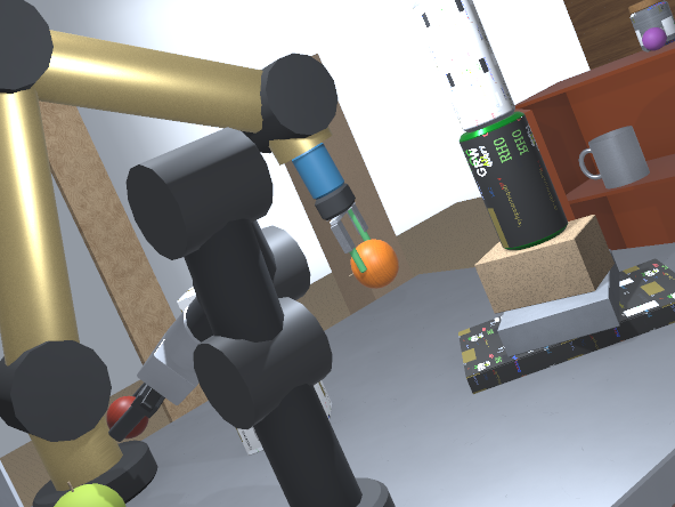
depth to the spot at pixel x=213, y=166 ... 54.5cm
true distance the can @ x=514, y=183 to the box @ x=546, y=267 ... 8.5cm
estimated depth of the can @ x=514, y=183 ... 81.9cm
